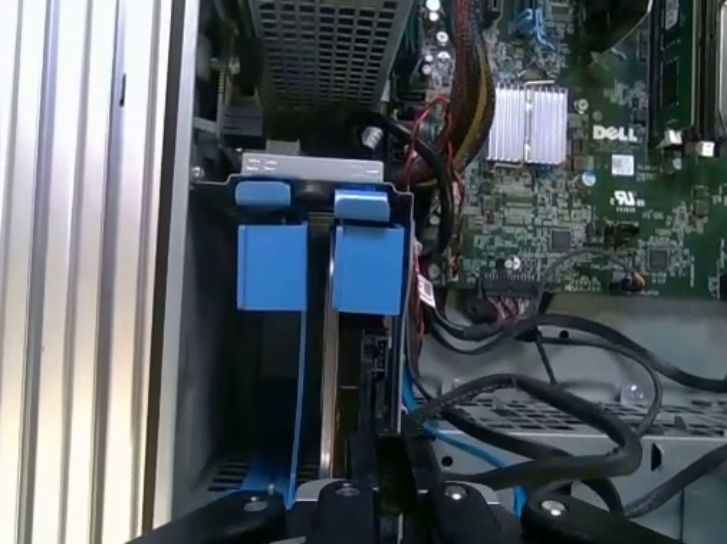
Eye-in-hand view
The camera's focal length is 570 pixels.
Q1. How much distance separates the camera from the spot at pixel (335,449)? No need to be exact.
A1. 0.18 meters

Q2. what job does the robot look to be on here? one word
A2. disassembly

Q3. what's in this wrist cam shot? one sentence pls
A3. The inside of an open Dell computer, with a green circuit board at upper right, blue plastic drive holders in a bay at center-left, loose black cables, and a black gripper at the bottom edge.

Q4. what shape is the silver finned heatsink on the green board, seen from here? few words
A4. roughly square

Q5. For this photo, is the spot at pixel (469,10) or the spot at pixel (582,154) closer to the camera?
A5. The spot at pixel (469,10)

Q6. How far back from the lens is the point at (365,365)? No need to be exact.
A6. 0.18 meters

